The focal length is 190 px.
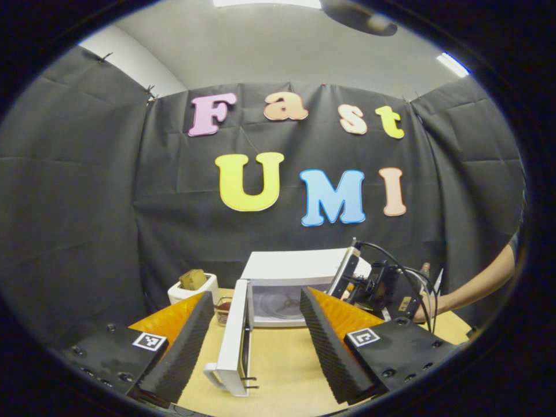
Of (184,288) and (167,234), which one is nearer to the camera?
(184,288)

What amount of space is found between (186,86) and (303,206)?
9.147ft

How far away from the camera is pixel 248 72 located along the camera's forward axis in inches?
71.58

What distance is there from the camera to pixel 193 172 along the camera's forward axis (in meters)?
0.865

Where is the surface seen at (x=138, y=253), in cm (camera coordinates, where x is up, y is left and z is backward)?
(-27.5, 73.9, -75.4)

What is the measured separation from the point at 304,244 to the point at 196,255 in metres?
0.551

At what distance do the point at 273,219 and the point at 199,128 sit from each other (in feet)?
2.329

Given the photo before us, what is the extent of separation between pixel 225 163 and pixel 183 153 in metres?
0.256

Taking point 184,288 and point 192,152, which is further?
point 192,152

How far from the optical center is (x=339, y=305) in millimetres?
106

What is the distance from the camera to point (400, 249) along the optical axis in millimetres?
923

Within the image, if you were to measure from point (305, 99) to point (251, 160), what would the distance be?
1.918 ft

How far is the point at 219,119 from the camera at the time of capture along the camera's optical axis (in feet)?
2.959

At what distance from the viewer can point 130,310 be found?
58.4 centimetres

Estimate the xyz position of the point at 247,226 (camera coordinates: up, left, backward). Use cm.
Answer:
(-9.7, 14.8, -87.5)

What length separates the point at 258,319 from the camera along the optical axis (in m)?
0.562

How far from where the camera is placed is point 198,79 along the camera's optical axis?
1851 mm

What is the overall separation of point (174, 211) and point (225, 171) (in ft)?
1.156

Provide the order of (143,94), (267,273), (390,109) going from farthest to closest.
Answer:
(390,109), (143,94), (267,273)

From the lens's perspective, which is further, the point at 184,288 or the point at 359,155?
the point at 359,155

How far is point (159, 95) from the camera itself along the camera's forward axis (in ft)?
3.039

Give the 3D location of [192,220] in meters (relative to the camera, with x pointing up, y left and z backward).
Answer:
(-0.069, 0.419, -0.839)

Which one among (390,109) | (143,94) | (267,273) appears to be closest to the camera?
(267,273)
